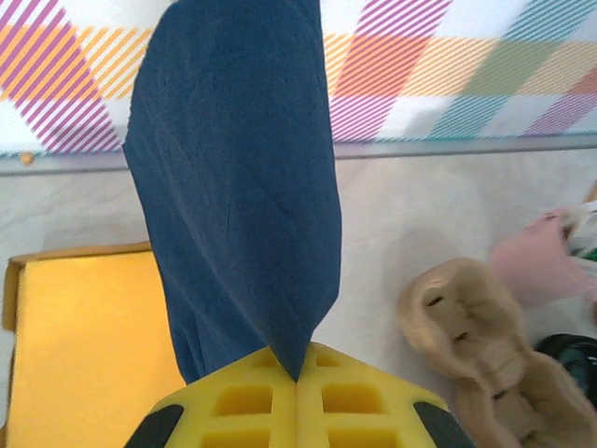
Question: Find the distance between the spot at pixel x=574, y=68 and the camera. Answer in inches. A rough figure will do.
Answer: 19in

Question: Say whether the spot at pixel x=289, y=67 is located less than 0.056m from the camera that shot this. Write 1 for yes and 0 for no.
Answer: 0

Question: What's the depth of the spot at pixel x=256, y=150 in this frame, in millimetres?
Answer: 73mm

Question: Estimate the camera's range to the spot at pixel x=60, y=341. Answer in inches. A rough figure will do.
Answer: 13in

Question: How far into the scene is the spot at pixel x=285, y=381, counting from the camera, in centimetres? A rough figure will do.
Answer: 7cm

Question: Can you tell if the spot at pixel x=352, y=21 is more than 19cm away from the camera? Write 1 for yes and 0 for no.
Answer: 1

